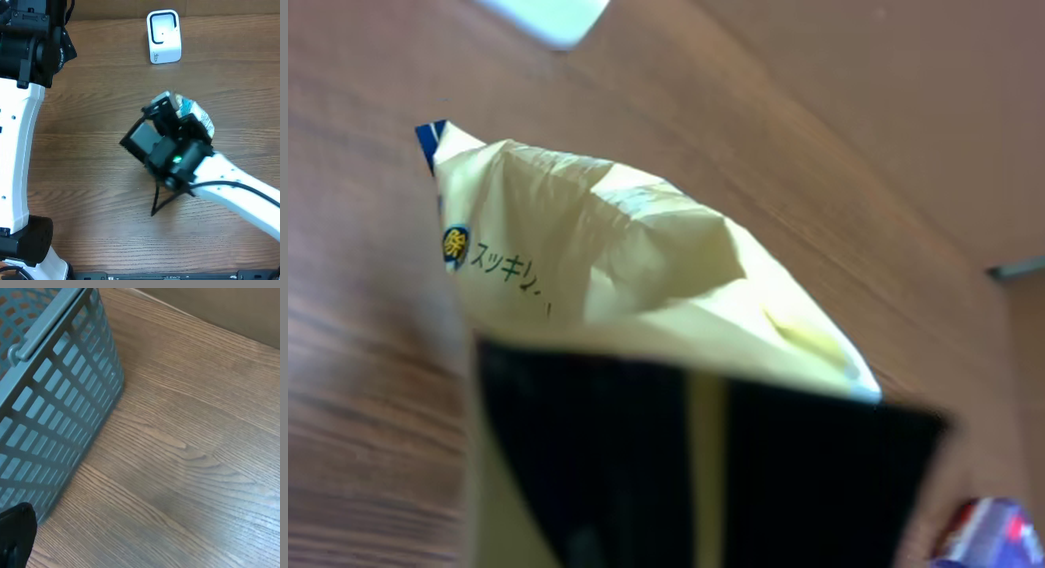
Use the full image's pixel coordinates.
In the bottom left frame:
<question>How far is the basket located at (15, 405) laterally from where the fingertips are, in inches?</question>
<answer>I'd say 5.8 inches to the left.</answer>
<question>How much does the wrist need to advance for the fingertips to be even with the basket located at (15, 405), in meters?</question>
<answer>Around 0.163 meters forward.</answer>
